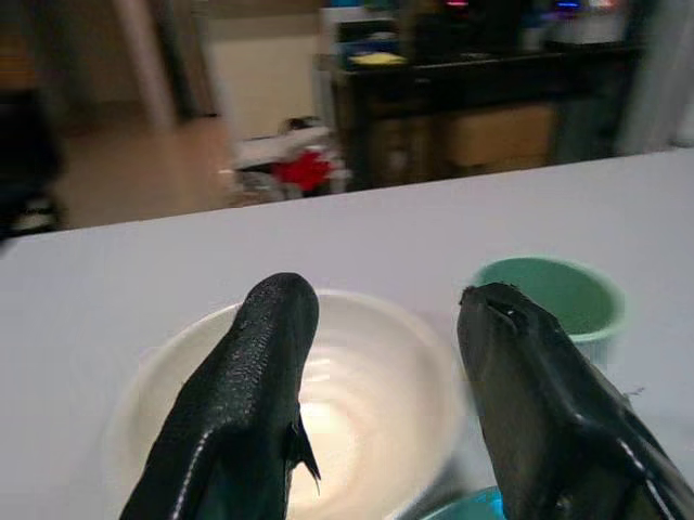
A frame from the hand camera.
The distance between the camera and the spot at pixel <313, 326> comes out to four inches.
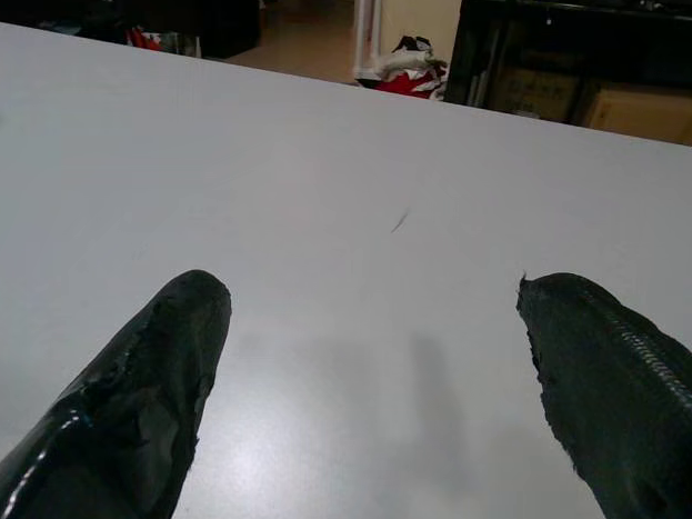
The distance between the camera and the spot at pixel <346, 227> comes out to twelve inches.
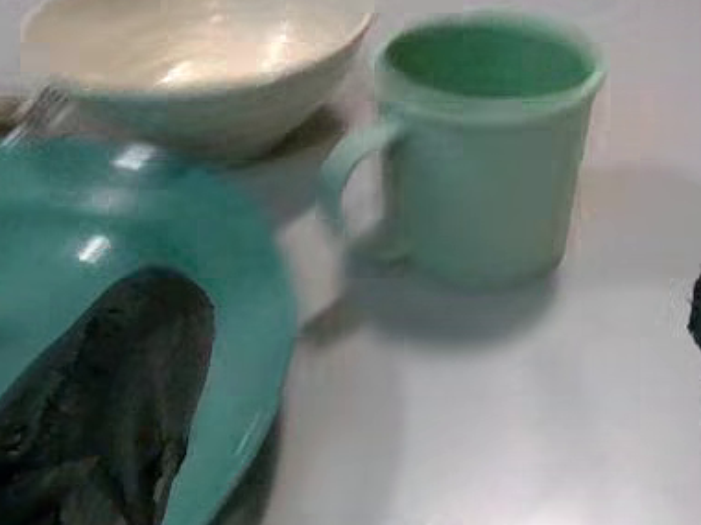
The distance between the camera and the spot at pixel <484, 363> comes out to ten inches.
